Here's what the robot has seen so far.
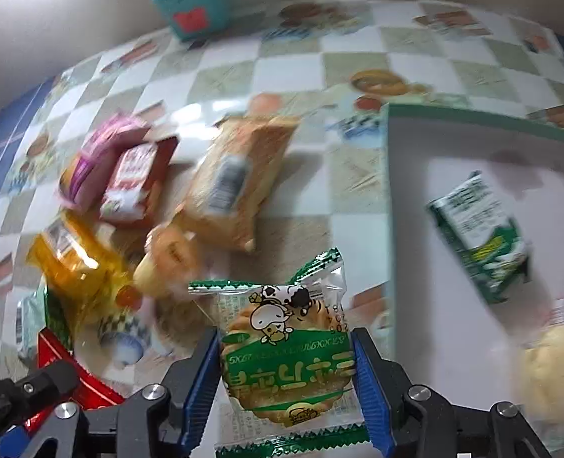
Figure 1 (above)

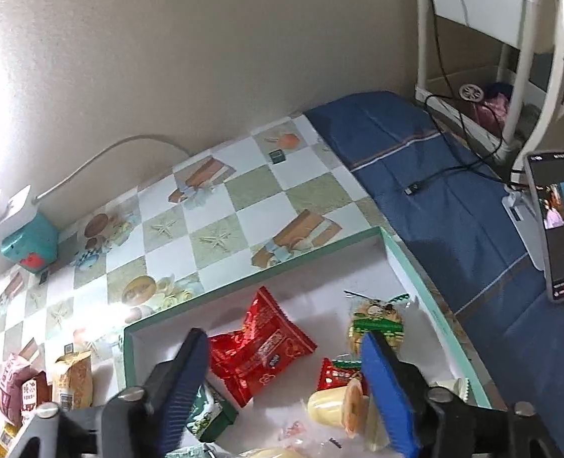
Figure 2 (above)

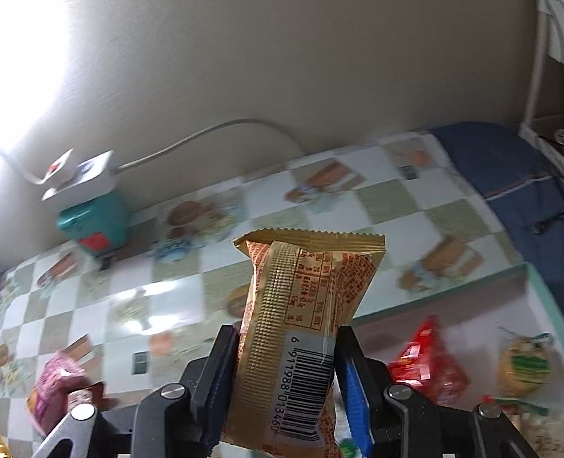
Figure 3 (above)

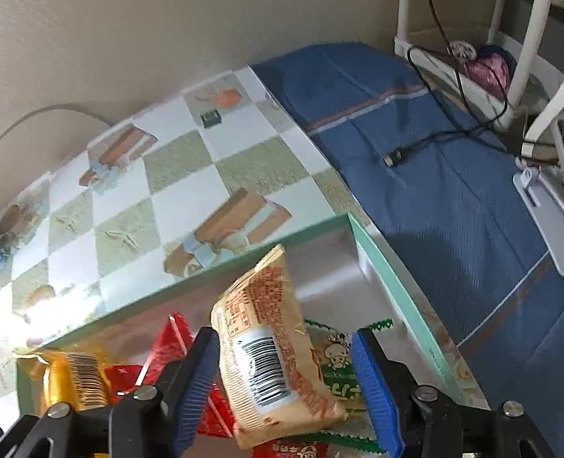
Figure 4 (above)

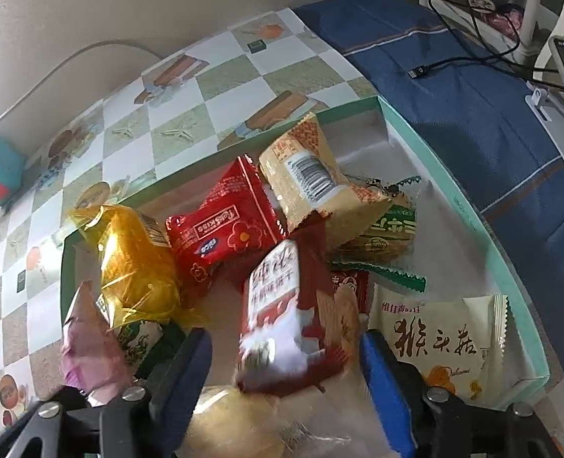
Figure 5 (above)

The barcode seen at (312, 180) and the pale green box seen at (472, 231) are 4.2 in apart.
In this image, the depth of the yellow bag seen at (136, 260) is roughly 6.3 in.
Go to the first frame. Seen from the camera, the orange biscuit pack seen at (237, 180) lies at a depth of 7.3 in.
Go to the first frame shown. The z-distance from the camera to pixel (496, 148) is 7.8 in.
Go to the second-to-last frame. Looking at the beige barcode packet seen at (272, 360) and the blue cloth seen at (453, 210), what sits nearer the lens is the beige barcode packet.
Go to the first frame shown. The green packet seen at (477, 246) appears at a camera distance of 5.9 in.
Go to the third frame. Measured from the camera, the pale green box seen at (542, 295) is 8.5 in away.
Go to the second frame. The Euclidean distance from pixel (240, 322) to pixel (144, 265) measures 6.4 in.
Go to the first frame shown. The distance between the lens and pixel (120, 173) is 8.7 in.
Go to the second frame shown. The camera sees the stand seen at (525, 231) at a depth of 11.4 in.
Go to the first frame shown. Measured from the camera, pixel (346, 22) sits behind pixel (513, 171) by 4.3 in.
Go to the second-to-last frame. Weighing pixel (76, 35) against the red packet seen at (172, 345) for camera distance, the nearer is the red packet seen at (172, 345).
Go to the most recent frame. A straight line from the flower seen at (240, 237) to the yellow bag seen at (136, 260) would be 2.4 in long.
